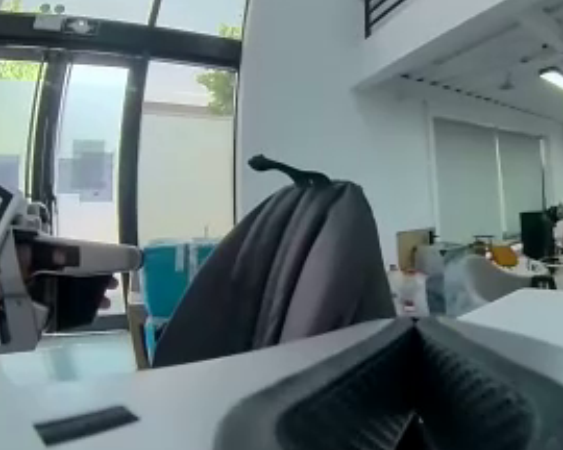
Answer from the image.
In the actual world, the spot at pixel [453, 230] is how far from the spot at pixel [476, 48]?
Around 2.43 m.

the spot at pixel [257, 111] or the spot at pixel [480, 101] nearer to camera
The spot at pixel [257, 111].

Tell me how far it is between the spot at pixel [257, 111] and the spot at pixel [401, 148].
Around 1.72 m.

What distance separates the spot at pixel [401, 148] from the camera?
Around 3.47 m.

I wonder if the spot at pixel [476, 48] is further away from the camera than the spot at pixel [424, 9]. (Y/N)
Y.

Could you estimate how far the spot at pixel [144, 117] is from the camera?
Around 3.03 m.

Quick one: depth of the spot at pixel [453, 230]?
Around 3.80 m.

